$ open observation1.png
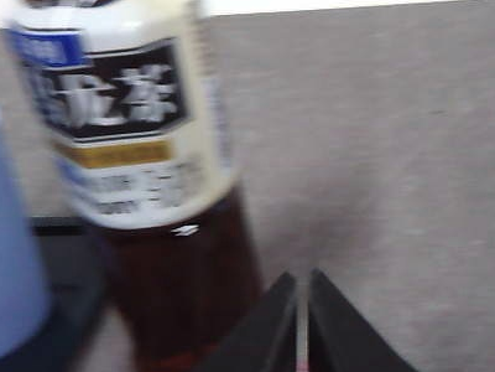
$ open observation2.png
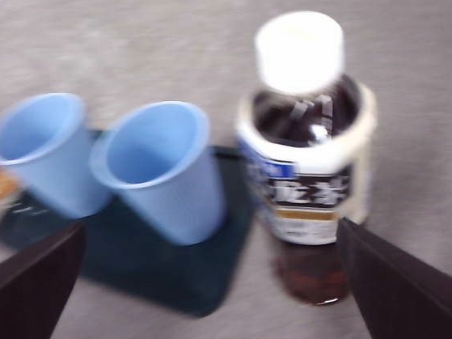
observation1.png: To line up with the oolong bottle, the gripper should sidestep left.
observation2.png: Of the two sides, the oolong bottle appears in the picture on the right.
